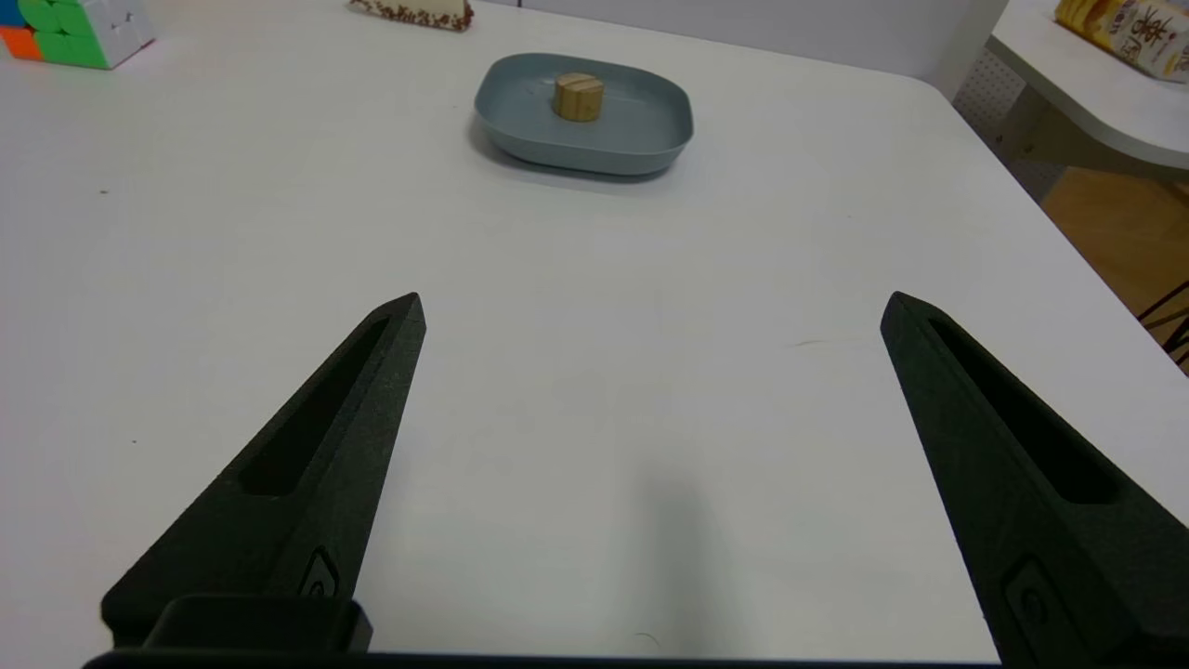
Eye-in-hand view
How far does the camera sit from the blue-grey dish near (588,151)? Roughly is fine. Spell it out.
Thirteen inches.

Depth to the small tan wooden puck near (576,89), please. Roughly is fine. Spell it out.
Fifteen inches.

